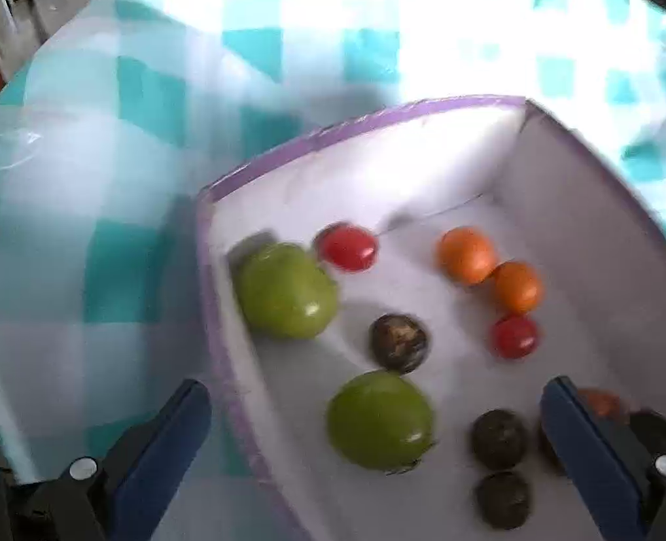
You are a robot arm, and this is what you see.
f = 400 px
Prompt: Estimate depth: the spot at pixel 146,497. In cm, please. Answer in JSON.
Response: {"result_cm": 7}

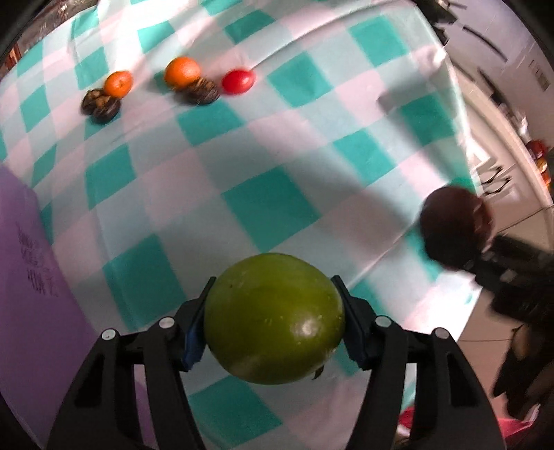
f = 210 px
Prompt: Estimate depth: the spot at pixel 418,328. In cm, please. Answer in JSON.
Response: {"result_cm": 13}

